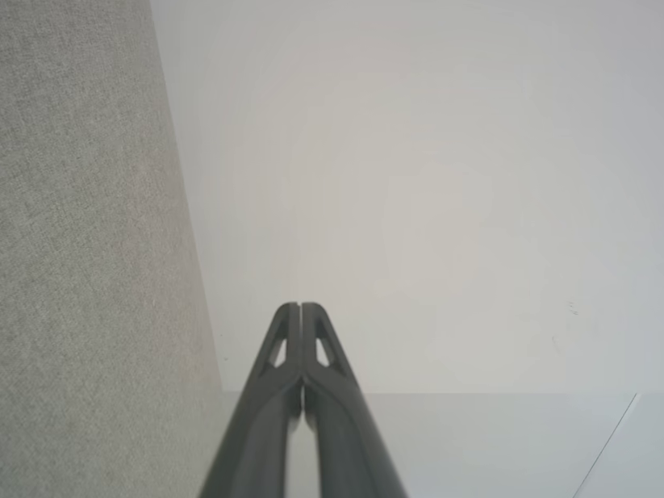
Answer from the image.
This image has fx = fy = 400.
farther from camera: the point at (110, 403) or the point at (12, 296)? point at (110, 403)
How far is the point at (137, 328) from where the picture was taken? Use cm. 27.3
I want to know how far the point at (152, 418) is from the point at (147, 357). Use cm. 5.1
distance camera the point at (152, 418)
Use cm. 29.7
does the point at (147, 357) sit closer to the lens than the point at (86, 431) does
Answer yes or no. no
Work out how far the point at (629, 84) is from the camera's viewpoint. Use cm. 44.8
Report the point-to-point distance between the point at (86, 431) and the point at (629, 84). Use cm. 59.6
